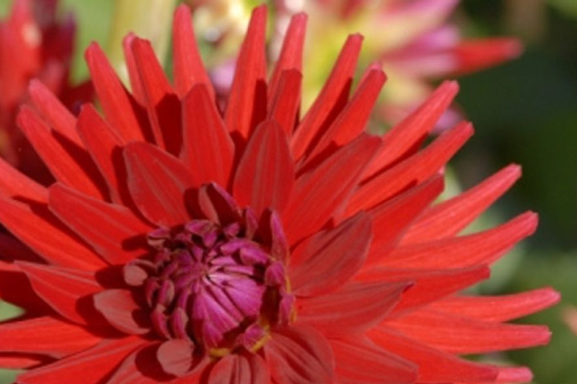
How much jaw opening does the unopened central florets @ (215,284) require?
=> roughly 3 centimeters
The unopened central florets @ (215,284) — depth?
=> I'd estimate 31 centimeters.
